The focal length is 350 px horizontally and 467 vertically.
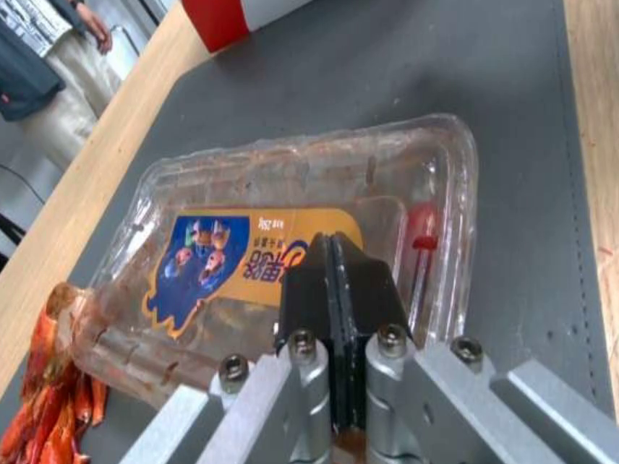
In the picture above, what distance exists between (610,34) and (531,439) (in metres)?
0.140

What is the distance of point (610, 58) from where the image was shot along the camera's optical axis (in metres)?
0.137

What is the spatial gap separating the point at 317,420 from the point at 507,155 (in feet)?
0.358

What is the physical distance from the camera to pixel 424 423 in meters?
0.082

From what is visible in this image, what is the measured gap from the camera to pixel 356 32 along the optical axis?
0.250 metres

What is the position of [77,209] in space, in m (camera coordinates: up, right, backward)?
(0.020, -0.287, -0.425)

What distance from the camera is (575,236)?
0.379 ft

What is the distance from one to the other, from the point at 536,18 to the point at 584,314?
0.114m

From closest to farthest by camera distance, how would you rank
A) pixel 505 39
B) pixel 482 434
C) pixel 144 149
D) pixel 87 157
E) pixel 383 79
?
pixel 482 434
pixel 505 39
pixel 383 79
pixel 144 149
pixel 87 157

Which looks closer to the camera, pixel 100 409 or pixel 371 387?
pixel 371 387

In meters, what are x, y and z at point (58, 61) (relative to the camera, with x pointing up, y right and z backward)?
(0.437, -0.857, -1.164)

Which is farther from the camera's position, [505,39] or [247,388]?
[505,39]

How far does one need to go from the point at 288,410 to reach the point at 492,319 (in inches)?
2.95

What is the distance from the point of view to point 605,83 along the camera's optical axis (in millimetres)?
134

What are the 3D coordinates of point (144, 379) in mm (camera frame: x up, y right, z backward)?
(-53, -78, -165)

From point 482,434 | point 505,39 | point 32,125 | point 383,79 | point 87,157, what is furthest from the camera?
point 32,125

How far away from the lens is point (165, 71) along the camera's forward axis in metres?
0.493

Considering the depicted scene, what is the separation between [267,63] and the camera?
0.310 m

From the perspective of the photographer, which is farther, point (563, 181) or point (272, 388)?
point (563, 181)

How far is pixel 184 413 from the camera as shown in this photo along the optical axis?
0.077 metres

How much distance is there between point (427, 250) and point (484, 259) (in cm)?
2.1

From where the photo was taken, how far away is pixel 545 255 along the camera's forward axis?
0.118 meters

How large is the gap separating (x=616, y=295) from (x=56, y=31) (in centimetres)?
147.7
